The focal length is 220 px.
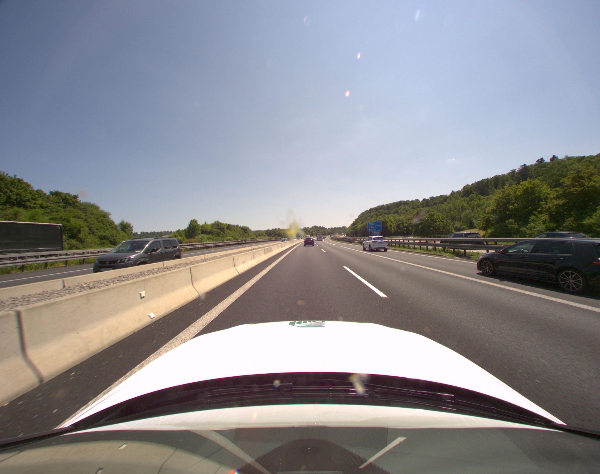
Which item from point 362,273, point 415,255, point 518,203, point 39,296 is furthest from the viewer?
point 518,203

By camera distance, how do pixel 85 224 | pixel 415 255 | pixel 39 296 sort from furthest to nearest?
pixel 85 224
pixel 415 255
pixel 39 296

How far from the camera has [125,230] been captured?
5594cm

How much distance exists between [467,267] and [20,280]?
2195cm

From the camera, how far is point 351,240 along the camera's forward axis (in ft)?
194

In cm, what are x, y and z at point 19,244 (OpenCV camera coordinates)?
(-2658, 77, 2095)

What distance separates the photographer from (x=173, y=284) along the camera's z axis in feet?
16.8

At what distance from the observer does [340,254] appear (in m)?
20.2

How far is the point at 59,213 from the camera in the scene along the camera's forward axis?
4005 centimetres

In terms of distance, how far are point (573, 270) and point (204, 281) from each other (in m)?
9.98

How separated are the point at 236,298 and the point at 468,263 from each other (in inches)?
504

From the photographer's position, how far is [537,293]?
5.80m

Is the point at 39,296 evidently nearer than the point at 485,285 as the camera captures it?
Yes

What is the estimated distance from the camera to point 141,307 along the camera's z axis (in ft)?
13.4

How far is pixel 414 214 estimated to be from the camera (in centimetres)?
6995

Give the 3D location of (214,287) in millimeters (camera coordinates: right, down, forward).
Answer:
(-2761, 1574, 6940)

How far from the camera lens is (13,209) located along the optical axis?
33947 millimetres

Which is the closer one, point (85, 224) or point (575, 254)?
point (575, 254)

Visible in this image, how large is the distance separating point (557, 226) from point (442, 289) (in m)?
31.8

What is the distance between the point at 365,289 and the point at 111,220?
65.6m

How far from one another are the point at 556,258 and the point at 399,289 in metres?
4.36

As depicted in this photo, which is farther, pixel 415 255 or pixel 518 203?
pixel 518 203

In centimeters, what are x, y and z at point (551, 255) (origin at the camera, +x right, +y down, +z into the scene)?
(709, 55, 645)
